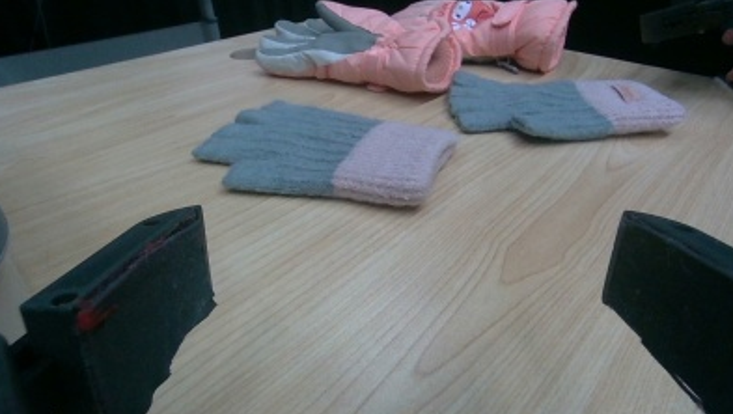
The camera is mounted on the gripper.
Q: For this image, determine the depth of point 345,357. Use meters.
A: 0.147 meters
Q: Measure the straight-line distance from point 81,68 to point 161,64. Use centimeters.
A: 124.5 centimeters
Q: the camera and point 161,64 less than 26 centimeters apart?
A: no
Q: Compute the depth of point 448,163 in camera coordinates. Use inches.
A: 10.1 inches
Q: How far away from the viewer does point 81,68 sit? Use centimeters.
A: 138.1 centimeters
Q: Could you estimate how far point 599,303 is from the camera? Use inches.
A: 6.4 inches
